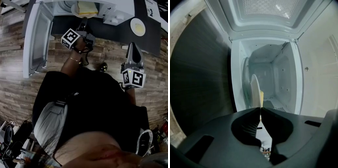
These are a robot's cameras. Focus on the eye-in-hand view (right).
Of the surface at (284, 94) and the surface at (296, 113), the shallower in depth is the surface at (296, 113).
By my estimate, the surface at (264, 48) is 202 mm from the camera.
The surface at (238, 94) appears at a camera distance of 141 mm.
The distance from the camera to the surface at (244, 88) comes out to 155 mm.
